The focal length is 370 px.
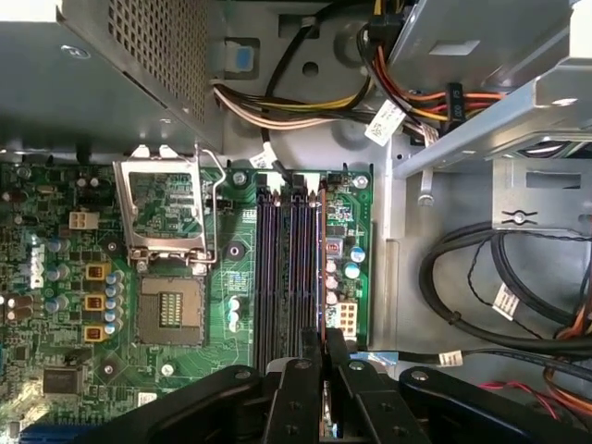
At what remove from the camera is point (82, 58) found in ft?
0.31

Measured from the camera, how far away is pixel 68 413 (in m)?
0.22

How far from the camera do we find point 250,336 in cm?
21.9

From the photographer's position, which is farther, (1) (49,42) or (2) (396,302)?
(2) (396,302)

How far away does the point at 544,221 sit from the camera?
0.564 ft

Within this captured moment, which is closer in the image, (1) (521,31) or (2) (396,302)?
(1) (521,31)

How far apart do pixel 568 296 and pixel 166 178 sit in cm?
25.7

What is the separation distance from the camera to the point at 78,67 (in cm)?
10.0

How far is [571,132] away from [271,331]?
16.9 centimetres

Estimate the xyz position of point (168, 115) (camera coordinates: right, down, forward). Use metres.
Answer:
(-0.050, -0.044, 0.144)

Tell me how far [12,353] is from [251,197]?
0.578 ft

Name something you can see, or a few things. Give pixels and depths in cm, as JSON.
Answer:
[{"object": "perforated grey power supply box", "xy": [120, 65], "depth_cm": 10.2}, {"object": "green motherboard", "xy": [55, 305], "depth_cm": 21.4}, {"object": "square metal processor socket", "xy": [170, 310], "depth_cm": 21.9}]

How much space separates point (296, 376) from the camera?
108 mm

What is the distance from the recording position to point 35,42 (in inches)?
3.40

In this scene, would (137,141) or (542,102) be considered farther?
(137,141)

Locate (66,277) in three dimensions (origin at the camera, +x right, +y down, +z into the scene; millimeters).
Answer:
(-141, 32, 221)

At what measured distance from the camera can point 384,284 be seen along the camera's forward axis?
228mm

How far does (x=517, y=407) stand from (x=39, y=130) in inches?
8.64
